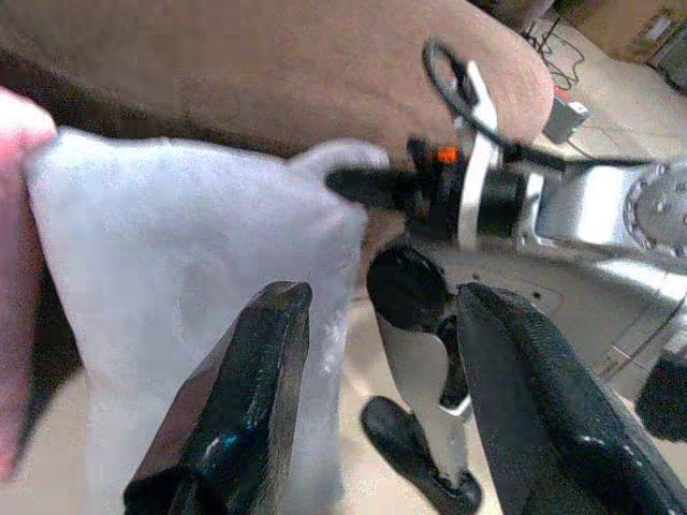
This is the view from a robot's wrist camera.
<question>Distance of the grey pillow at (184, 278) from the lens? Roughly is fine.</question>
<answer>approx. 30 centimeters</answer>
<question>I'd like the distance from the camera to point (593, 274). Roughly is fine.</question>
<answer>approx. 27 centimeters</answer>
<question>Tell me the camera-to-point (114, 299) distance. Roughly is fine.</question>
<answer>approx. 30 centimeters</answer>
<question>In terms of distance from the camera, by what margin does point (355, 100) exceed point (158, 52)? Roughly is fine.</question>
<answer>approx. 5 centimeters</answer>
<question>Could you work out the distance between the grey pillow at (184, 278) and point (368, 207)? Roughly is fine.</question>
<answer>approx. 14 centimeters</answer>
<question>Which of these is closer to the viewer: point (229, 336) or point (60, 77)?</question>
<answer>point (229, 336)</answer>
